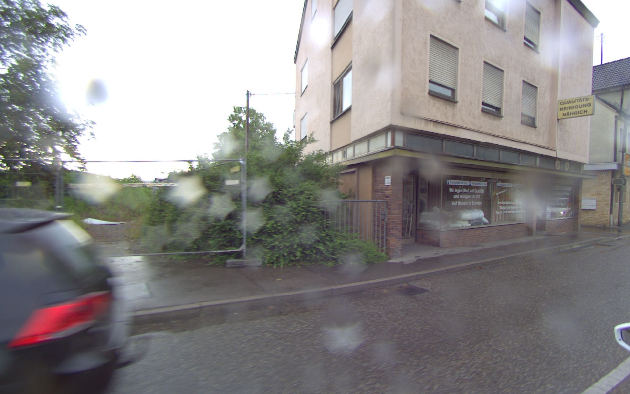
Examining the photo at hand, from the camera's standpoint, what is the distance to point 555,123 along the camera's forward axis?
43.5ft

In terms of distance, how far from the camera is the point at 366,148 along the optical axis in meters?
8.99

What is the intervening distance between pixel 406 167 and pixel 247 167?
15.2 ft

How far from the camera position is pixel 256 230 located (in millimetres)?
7007

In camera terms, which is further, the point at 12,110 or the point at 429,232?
the point at 12,110

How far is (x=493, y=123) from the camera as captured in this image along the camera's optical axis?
10.7 metres

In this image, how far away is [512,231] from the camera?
12.1 meters

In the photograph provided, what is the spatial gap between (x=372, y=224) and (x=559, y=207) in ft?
41.5

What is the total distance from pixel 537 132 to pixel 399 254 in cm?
910

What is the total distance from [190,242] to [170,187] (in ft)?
6.15

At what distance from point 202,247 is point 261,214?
61.9 inches

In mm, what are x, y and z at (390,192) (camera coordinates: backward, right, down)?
(-7739, 1752, -157)

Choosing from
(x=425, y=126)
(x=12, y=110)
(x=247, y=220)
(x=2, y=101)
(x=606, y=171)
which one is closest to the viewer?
(x=247, y=220)

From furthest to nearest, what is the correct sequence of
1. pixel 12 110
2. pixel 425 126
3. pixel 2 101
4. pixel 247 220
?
1. pixel 12 110
2. pixel 2 101
3. pixel 425 126
4. pixel 247 220

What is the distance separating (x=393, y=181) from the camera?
25.3ft

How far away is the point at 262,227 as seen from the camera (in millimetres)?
6950

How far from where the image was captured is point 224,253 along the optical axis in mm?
6971

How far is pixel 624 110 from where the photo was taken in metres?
20.8

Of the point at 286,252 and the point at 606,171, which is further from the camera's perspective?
the point at 606,171

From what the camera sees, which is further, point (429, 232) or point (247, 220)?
point (429, 232)

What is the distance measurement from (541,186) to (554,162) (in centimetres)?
310

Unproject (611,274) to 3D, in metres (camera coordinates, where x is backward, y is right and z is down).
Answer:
(-6.62, 6.02, 1.48)

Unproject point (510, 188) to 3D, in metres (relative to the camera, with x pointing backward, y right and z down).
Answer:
(-13.12, 7.83, -0.43)
